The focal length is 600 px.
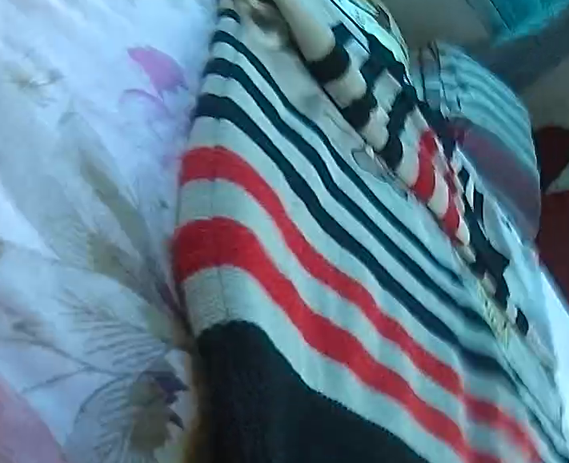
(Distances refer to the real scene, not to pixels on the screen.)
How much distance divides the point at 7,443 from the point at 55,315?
0.106ft

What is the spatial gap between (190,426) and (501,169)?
1700 mm

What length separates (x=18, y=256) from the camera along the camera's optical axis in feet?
0.39

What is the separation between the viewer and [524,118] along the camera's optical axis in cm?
192.5

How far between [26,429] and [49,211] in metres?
0.05

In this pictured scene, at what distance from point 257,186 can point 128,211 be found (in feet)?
0.20

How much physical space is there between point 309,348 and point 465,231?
312mm

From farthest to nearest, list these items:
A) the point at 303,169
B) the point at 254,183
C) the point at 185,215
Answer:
the point at 303,169 → the point at 254,183 → the point at 185,215

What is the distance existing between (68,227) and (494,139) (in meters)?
1.70

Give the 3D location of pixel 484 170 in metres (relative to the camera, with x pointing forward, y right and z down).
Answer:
(1.679, 0.585, -0.194)

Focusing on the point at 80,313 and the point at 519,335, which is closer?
the point at 80,313

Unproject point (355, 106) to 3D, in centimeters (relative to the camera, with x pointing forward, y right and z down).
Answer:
(37.8, 4.6, -8.1)

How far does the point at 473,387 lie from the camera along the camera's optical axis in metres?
0.32

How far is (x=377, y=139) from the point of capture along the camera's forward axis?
0.39 meters

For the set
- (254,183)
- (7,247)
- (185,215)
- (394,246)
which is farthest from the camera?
(394,246)

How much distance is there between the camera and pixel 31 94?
0.15m

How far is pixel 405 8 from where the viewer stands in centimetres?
203.7

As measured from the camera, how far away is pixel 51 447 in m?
0.10

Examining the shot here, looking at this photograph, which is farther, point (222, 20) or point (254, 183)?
point (222, 20)

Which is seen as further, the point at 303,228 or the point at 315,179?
the point at 315,179

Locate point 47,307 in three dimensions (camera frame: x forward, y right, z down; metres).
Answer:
(0.120, -0.051, 0.015)

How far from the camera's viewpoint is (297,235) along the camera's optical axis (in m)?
0.22

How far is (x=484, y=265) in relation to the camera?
47.8 cm
